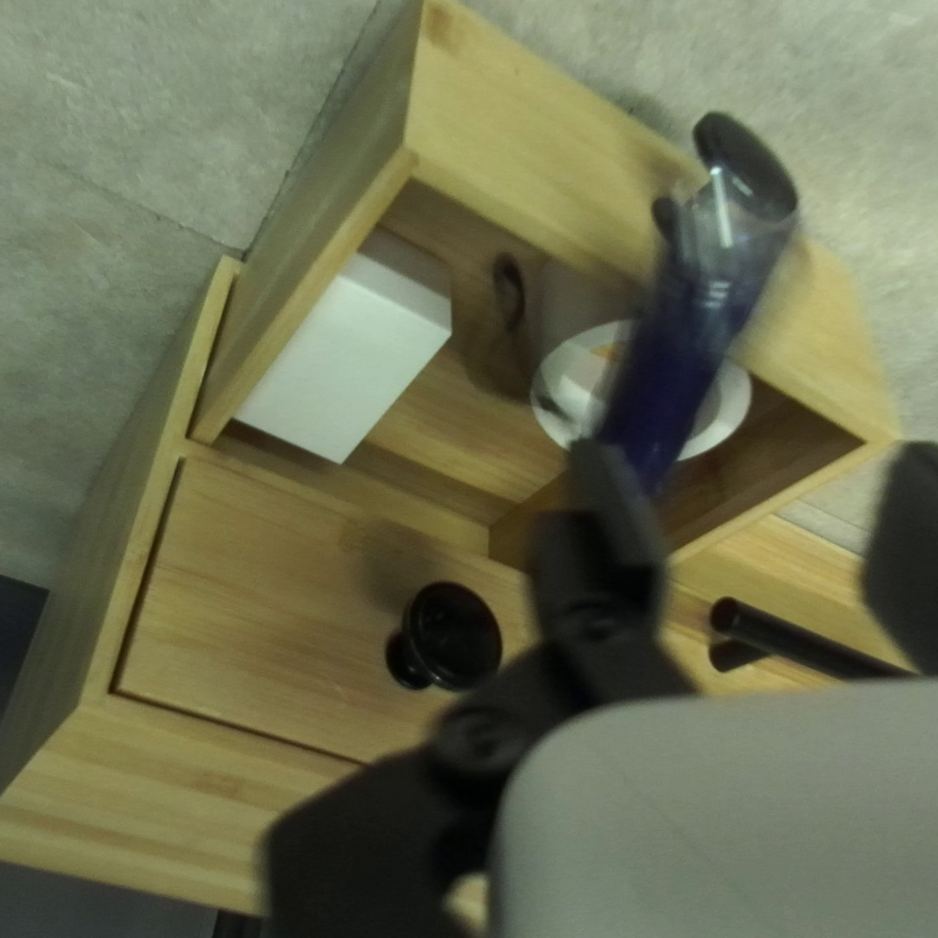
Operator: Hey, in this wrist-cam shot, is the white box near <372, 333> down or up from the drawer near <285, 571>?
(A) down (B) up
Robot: (B) up
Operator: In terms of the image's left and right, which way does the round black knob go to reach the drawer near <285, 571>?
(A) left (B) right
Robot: (A) left
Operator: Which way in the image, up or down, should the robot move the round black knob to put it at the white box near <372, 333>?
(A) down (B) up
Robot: (B) up
